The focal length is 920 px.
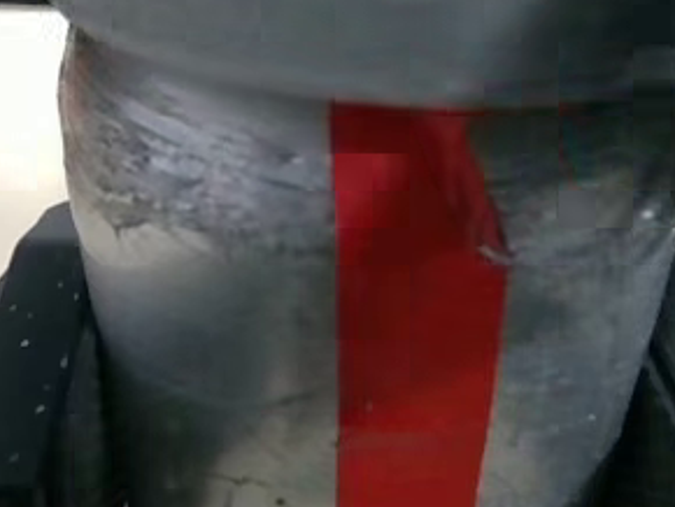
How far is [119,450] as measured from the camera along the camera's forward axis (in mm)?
74

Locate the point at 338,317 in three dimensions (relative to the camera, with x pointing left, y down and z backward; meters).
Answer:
(0.000, 0.004, -0.058)

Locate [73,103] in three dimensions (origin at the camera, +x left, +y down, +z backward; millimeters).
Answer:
(18, -10, -60)

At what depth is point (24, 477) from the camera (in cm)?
5.9

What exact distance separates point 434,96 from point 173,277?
21 millimetres

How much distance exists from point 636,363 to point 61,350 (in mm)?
41

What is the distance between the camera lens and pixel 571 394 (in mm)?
64

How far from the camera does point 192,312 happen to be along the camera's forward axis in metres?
0.060

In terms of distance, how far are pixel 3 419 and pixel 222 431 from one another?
15 mm

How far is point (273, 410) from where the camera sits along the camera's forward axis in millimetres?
62

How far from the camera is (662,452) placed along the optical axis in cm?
6.7

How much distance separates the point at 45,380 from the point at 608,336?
3.9 centimetres

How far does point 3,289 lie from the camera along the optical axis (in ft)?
0.234

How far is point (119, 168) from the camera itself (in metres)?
0.059
